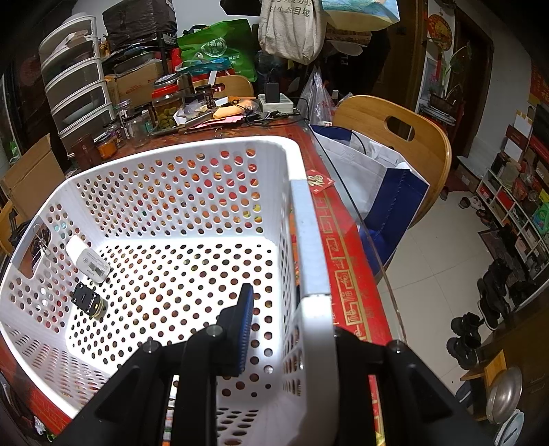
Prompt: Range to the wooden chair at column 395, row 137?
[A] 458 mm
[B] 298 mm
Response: [A] 458 mm

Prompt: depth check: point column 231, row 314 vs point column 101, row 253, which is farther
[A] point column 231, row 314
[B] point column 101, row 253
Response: [B] point column 101, row 253

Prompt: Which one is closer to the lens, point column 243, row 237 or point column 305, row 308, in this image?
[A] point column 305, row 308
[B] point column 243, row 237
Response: [A] point column 305, row 308

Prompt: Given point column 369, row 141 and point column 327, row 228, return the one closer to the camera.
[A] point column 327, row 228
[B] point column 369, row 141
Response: [A] point column 327, row 228

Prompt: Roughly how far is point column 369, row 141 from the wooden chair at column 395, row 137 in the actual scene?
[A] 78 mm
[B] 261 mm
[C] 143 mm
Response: [A] 78 mm

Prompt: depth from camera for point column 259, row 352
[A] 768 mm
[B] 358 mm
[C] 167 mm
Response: [C] 167 mm

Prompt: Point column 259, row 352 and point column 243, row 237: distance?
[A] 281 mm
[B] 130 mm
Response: [B] 130 mm

